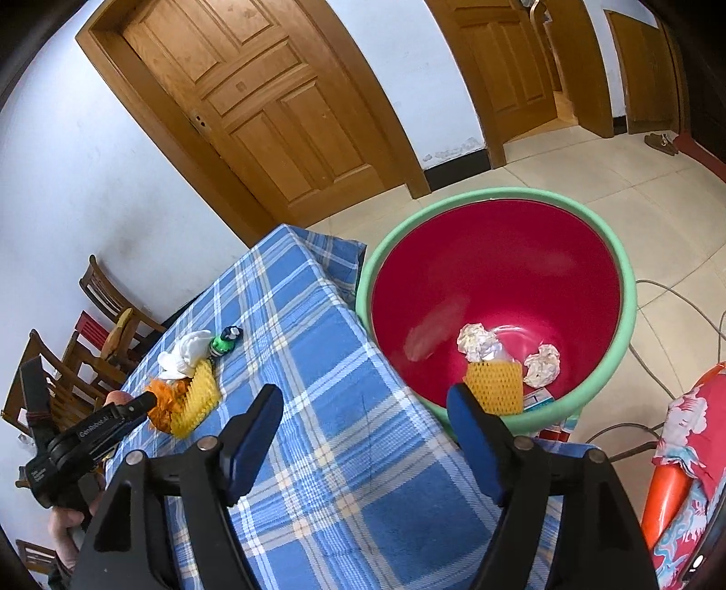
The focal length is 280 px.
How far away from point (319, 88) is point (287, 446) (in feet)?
4.671

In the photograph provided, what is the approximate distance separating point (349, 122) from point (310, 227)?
0.668 meters

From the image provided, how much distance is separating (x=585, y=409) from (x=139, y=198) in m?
1.990

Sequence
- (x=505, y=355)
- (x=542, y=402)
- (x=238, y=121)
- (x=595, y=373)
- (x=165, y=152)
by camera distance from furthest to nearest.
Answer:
1. (x=238, y=121)
2. (x=165, y=152)
3. (x=505, y=355)
4. (x=542, y=402)
5. (x=595, y=373)

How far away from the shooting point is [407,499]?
124mm

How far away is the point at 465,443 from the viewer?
87mm

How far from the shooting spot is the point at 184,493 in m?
0.049

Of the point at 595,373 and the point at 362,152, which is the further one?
the point at 362,152

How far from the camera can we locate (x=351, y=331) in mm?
213

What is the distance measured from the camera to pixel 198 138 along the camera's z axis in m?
1.025

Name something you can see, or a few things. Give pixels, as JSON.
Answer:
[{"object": "red bin", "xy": [625, 290]}]

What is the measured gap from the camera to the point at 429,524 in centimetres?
11.0

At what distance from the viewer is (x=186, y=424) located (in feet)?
0.748

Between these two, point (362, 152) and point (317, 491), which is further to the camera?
point (362, 152)

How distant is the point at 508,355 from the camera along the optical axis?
34.8 cm

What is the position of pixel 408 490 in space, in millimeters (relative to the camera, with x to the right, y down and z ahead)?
(24, 94, 127)

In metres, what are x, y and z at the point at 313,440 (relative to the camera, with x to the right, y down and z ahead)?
(-0.034, 0.083, 0.171)

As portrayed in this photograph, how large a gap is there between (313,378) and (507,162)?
4.819ft
